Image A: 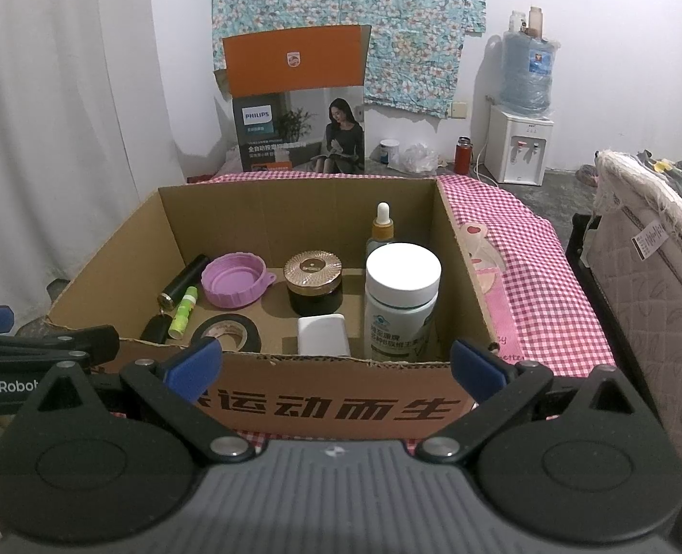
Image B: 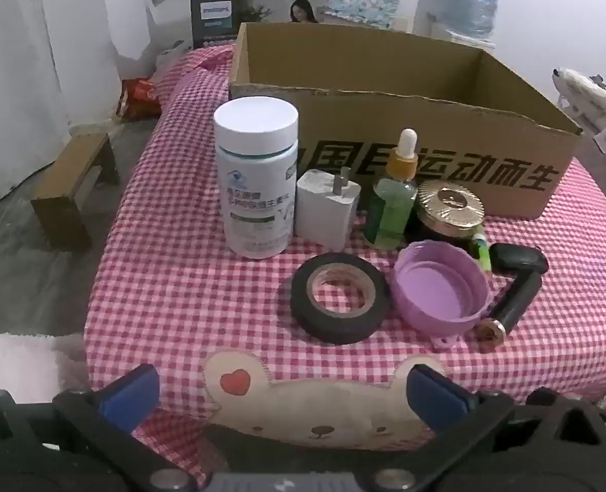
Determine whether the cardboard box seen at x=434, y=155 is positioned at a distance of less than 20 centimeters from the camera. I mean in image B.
No.

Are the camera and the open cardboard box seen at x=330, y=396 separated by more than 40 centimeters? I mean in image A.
No.

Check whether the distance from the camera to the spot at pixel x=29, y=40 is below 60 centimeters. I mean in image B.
No.

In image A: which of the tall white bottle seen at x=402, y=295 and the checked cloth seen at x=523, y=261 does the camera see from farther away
The checked cloth.

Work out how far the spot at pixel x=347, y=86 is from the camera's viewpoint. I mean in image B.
Approx. 46.2 centimeters.

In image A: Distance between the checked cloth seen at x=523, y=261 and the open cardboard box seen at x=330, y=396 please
Approx. 30.6 centimeters.

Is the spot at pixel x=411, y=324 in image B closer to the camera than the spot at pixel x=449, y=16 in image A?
Yes.

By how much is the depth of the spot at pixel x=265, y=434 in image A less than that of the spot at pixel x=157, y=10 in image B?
127.5 centimeters.

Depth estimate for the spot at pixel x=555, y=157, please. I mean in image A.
Approx. 166.1 centimeters.

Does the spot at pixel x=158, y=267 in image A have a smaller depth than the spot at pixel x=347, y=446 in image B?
No.

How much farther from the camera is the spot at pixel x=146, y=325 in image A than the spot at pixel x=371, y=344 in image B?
11.5 centimeters.

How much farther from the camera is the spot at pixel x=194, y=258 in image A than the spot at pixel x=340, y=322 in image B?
19.4 centimeters.

